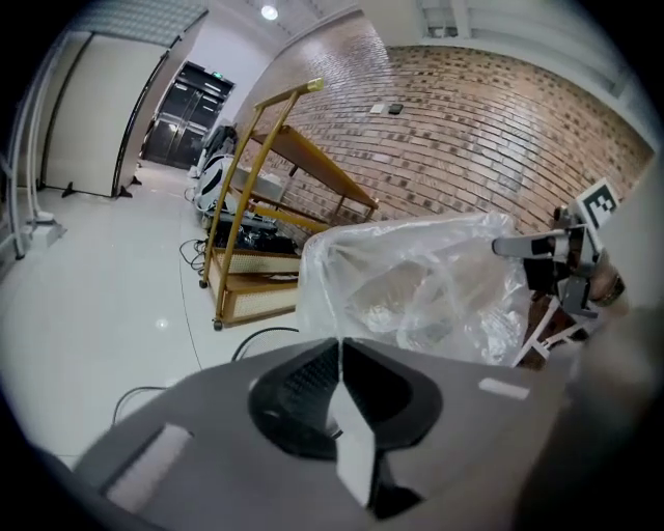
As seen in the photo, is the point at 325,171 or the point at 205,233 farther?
the point at 205,233

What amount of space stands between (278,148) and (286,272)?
714 mm

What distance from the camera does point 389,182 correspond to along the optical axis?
84.2cm

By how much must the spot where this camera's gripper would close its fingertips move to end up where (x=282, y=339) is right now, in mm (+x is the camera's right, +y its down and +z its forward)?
(-227, 260, 474)

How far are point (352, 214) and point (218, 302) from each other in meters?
0.85

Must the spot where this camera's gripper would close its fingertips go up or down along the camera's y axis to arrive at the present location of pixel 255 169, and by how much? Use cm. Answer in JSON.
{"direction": "up", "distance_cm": 28.4}

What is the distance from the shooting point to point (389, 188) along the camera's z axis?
0.84 metres

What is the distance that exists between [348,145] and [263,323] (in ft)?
4.14

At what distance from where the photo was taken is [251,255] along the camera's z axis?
28.86 inches

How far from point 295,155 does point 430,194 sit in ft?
2.24

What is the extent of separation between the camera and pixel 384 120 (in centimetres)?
84.0

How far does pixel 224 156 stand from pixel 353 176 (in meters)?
0.94

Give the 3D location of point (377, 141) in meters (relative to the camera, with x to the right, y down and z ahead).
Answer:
(0.272, -0.817, 0.879)

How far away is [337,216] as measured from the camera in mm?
1041

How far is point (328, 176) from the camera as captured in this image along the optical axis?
0.61 meters

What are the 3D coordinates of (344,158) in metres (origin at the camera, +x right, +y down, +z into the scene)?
(0.062, -0.767, 1.017)

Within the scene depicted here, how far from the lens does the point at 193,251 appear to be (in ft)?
2.44

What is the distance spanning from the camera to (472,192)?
0.59 metres

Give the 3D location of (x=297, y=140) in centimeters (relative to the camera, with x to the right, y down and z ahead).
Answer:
(-10.1, -31.7, 33.8)

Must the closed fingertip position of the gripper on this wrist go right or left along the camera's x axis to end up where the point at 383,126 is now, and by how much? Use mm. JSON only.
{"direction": "right", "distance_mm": 313}

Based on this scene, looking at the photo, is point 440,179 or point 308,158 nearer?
point 308,158

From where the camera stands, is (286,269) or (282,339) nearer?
(282,339)

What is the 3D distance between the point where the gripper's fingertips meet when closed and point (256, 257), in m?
0.79

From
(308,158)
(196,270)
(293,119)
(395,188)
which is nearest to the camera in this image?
(308,158)

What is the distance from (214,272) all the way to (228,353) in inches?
12.07

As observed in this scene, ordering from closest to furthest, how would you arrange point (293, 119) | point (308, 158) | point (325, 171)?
point (308, 158)
point (325, 171)
point (293, 119)

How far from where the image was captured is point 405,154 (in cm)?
78.1
